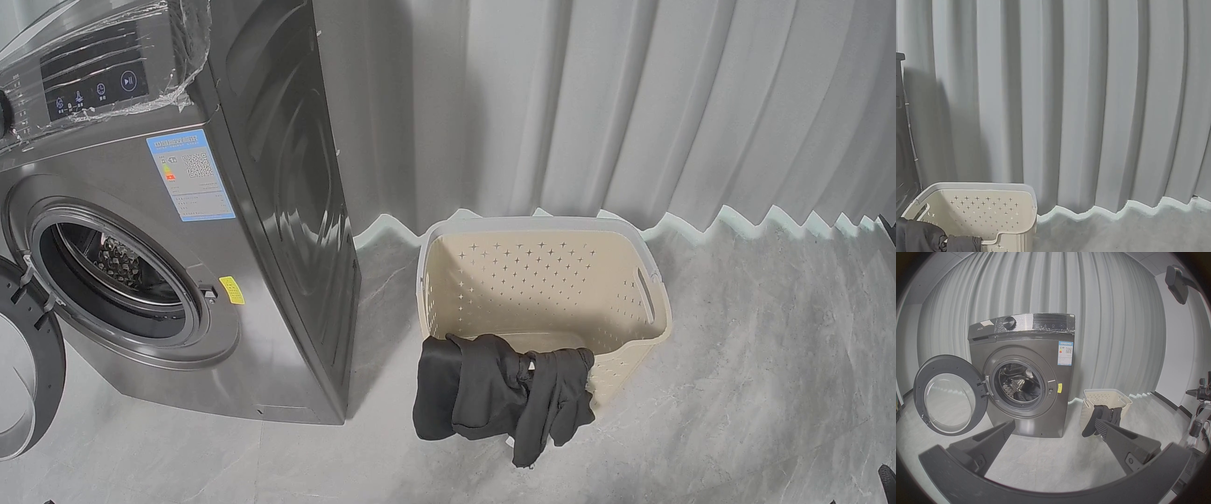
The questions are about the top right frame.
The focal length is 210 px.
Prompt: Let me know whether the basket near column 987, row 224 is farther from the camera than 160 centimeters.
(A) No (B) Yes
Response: (A) No

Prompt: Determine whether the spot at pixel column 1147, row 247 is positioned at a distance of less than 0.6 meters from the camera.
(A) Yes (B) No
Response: (B) No

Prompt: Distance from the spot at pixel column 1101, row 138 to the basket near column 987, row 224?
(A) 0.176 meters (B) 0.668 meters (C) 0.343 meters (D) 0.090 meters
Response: (B) 0.668 meters

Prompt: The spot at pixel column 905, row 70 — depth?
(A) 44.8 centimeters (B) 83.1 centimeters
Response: (B) 83.1 centimeters

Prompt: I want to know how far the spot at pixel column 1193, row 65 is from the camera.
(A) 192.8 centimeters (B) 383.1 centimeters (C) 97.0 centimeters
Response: (C) 97.0 centimeters

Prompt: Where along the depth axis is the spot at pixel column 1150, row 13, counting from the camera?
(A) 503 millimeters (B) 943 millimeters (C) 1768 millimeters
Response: (B) 943 millimeters

